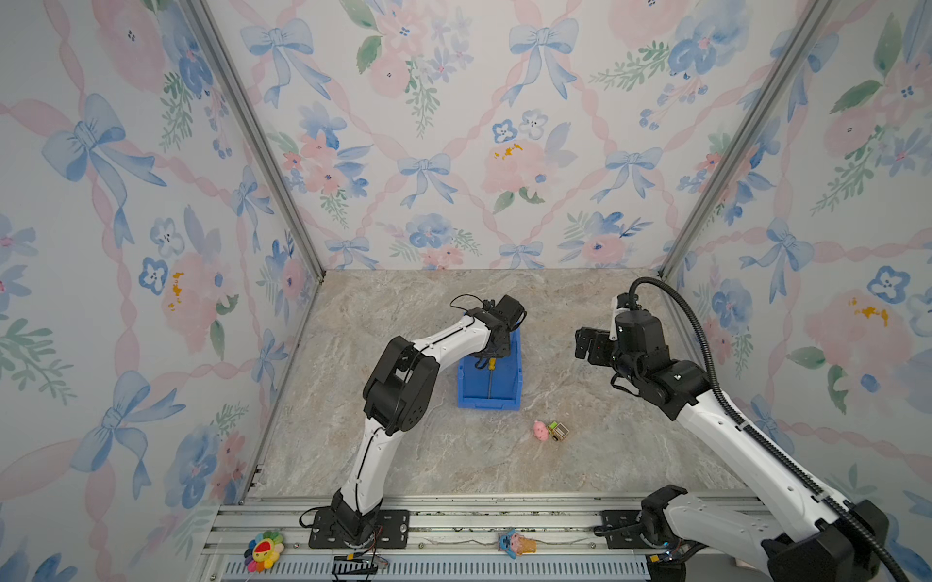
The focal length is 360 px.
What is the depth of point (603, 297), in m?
1.162
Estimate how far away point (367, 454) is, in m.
0.603
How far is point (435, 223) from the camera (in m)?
1.118
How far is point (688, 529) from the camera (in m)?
0.623
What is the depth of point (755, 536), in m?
0.492
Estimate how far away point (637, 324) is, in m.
0.566
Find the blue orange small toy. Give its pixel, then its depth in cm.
(518, 543), 71.3 cm
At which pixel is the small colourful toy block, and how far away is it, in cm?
(557, 432), 85.2 cm
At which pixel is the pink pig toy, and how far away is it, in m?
(540, 430), 0.861 m
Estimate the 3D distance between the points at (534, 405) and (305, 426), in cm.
57.9
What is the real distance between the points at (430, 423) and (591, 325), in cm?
55.2
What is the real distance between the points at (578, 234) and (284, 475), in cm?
103.2
